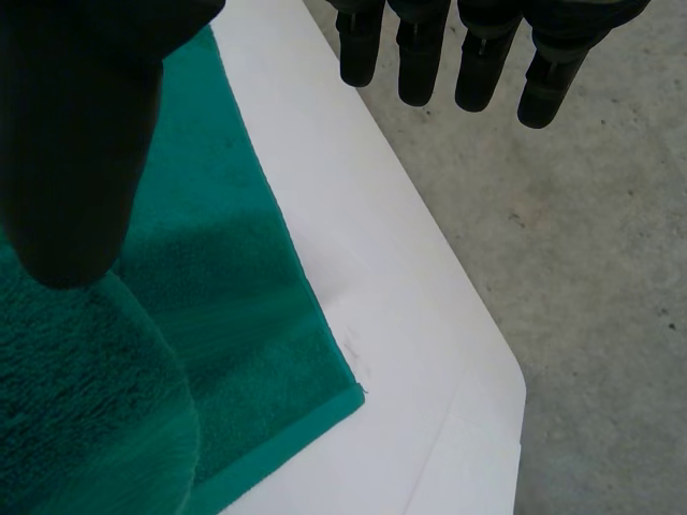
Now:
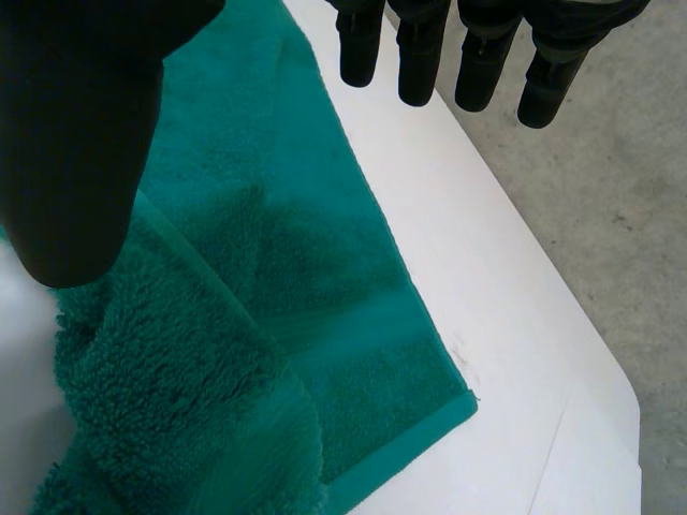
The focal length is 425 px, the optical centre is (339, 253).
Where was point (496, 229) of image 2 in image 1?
[402, 223]
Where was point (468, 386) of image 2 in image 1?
[356, 380]
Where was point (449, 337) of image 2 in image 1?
[341, 331]
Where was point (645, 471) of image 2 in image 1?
[527, 446]
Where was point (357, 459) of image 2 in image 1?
[227, 462]
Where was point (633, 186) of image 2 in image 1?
[527, 186]
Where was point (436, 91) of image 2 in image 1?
hidden
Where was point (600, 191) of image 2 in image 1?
[499, 190]
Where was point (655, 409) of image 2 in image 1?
[539, 390]
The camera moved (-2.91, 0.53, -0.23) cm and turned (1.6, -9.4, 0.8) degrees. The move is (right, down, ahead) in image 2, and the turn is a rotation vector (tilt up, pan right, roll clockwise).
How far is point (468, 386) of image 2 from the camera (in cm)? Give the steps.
Same point in image 1: (356, 380)
Lens distortion: small
Corrected for the turn = (356, 380) rotated by (-1.6, 9.4, -0.8) degrees = (429, 395)
Disparity in x = 429 - 468 = -39 px
Pixels from centre = 429 - 339 = 90 px
Depth = (focal length × move right - pixels from centre × move ahead) / disparity = (425 × (-2.91) - 90 × (-0.23)) / (-39) = (-1236.75 - (-20.7)) / (-39) = -1216.05 / (-39) = 31.2 cm
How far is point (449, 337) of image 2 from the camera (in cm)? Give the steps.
Same point in image 1: (341, 331)
Lens distortion: small
Corrected for the turn = (341, 331) rotated by (-1.6, 9.4, -0.8) degrees = (413, 344)
Disparity in x = 413 - 449 = -36 px
Pixels from centre = 413 - 339 = 74 px
Depth = (focal length × move right - pixels from centre × move ahead) / disparity = (425 × (-2.91) - 74 × (-0.23)) / (-36) = (-1236.75 - (-17.02)) / (-36) = -1219.73 / (-36) = 33.9 cm
